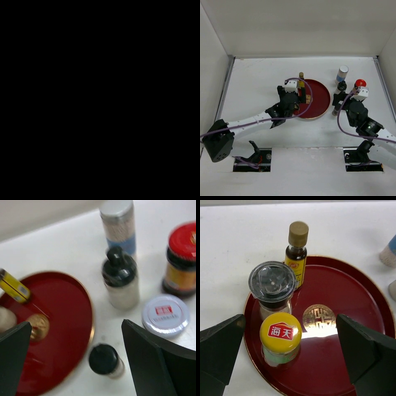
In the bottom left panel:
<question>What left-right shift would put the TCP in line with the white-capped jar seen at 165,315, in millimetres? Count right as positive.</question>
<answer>122</answer>
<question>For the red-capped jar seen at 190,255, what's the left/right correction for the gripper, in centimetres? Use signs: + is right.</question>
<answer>15.0</answer>
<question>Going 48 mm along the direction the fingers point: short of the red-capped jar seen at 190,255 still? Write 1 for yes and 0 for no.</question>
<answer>1</answer>
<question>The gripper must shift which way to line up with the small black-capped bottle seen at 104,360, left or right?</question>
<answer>right</answer>
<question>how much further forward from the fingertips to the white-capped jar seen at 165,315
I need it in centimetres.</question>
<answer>5.2</answer>
